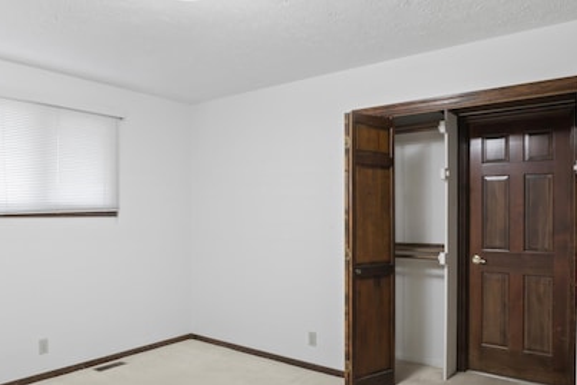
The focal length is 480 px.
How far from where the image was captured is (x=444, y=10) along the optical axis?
296cm

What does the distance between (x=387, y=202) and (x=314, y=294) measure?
3.42 ft

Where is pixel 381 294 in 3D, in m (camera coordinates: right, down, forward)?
(0.71, 0.80, 3.83)

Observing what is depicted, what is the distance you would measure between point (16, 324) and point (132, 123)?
208cm

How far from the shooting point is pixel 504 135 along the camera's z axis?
4253 millimetres

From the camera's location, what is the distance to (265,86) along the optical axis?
4584 millimetres

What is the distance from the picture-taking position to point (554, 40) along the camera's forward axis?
3.27m

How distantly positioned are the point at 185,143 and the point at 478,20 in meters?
3.07

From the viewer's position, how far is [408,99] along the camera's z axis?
3831 millimetres

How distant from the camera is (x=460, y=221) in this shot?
4.38 metres

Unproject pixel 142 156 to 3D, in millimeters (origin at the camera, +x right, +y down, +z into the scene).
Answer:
(-1448, -353, 4636)

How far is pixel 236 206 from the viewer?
4801mm

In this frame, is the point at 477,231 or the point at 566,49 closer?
the point at 566,49

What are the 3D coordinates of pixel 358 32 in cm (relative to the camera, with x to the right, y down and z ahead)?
(44, -104, 325)

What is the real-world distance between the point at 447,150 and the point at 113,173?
2.92m

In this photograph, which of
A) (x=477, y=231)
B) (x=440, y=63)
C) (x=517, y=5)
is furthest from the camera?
(x=477, y=231)

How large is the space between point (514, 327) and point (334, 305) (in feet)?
4.83

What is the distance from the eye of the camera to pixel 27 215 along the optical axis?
143 inches

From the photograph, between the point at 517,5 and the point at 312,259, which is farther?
the point at 312,259

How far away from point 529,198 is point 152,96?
11.5 ft

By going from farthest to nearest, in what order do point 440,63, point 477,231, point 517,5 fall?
1. point 477,231
2. point 440,63
3. point 517,5

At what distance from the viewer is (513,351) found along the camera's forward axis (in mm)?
4135

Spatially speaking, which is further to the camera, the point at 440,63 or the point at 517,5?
the point at 440,63
